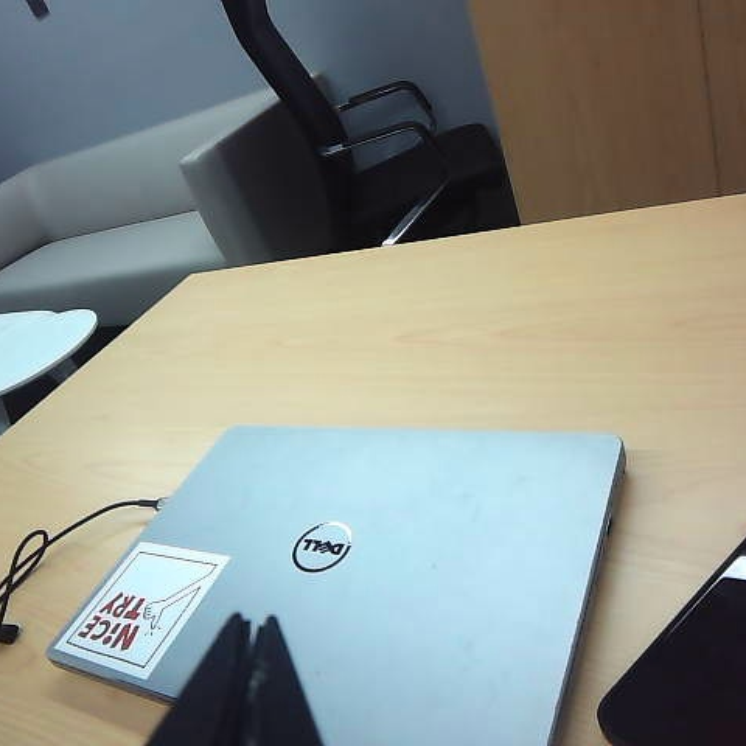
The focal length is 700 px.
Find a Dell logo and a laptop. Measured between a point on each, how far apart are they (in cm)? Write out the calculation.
Dell logo: at (322, 547), depth ≈ 44.5 cm
Laptop: at (423, 560), depth ≈ 40.6 cm
Difference in the image plane ≈ 5.8 cm
Depth difference = 44.5 - 40.6 = 3.9 cm
Straight-line distance = √(difference in the image plane² + depth difference²) = √(5.8² + 3.9²) = 7.0 cm
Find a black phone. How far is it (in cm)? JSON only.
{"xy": [723, 679], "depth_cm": 30.0}
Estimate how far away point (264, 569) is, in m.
0.45
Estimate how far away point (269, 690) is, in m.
0.08
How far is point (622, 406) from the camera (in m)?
0.48
